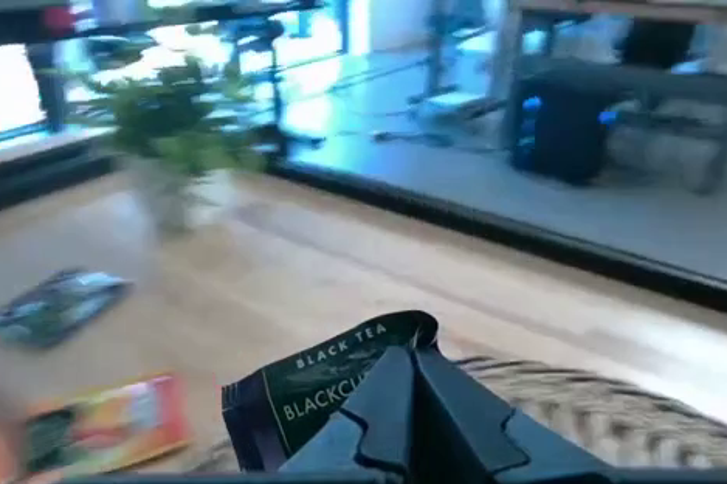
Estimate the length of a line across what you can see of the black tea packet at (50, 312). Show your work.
Real size ≈ 8.2 cm
Endpoints: (6, 340), (110, 275)
Apparent size = √((110 − 6)² + (340 − 275)²) = 123 px
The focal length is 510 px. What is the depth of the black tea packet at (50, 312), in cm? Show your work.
Distance = focal length × real size / apparent size = 510 × 8.2 / 123 = 34.0 cm
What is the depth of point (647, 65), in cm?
294.3
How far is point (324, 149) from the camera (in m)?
3.08
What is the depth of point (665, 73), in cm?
279.5
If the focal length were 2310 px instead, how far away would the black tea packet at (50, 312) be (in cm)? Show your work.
Distance = focal length × real size / apparent size = 2310 × 8.2 / 123 = 154.0 cm
